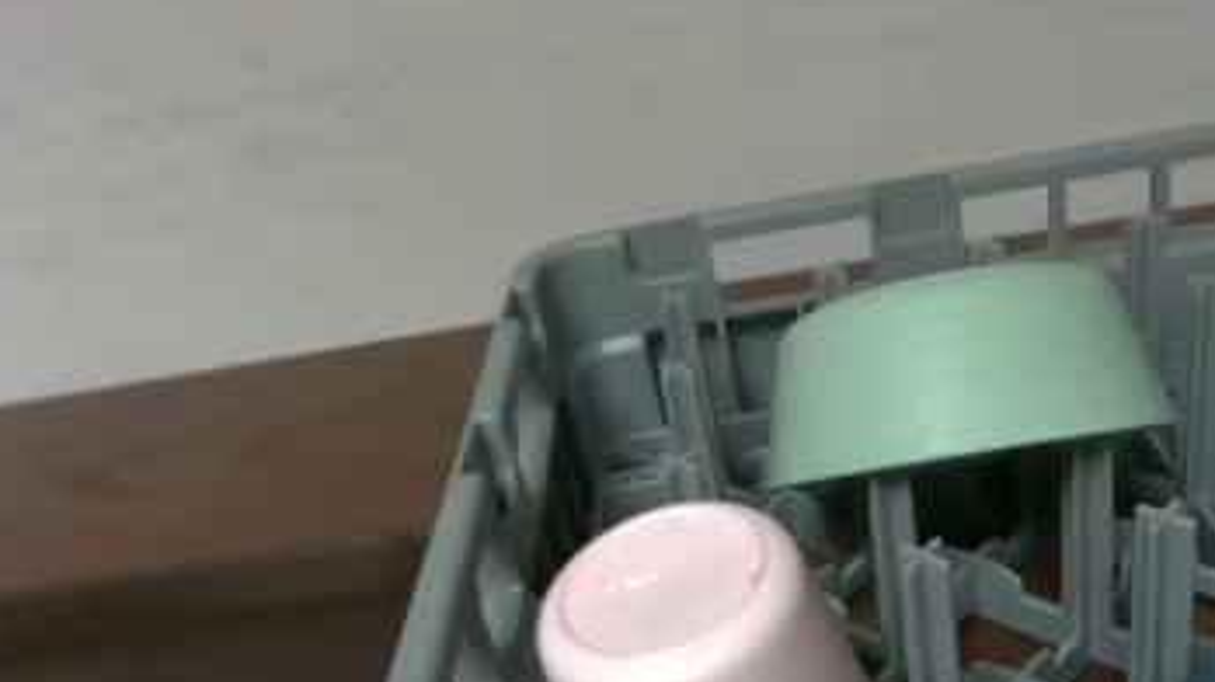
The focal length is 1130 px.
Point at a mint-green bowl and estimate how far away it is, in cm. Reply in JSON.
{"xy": [969, 363], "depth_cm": 28.5}
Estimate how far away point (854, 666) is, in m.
0.241
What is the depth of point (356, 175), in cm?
59.0
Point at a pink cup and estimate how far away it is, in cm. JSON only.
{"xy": [698, 662], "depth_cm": 21.2}
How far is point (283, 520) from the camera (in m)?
0.483
